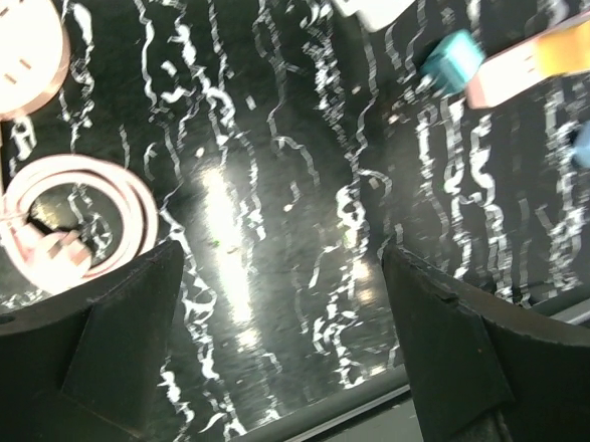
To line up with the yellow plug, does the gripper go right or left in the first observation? Right.
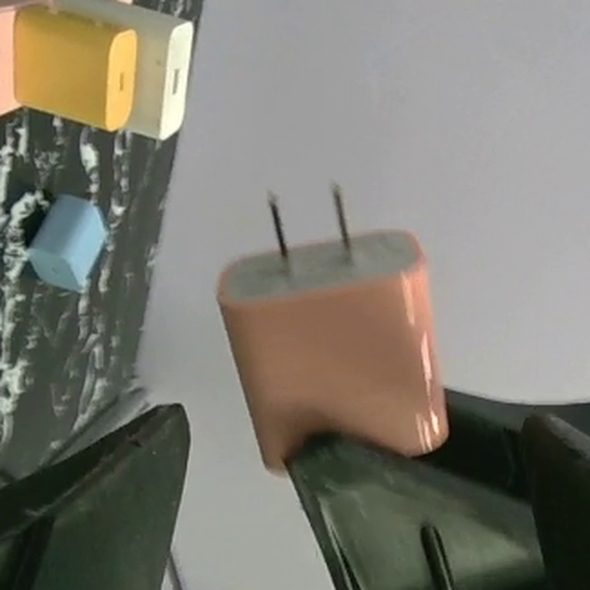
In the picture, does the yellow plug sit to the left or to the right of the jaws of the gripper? Left.
